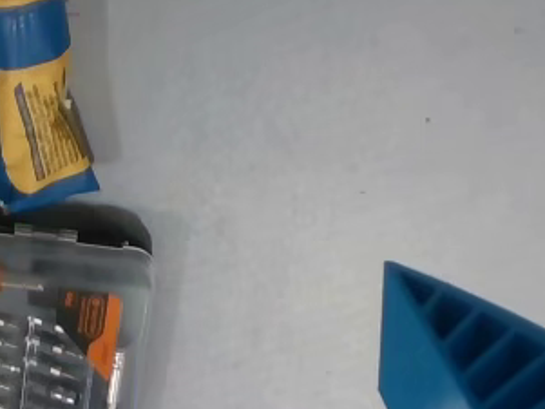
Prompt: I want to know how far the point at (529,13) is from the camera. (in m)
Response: 0.435

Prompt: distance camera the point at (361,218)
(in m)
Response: 0.459

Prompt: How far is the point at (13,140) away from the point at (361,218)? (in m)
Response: 0.147

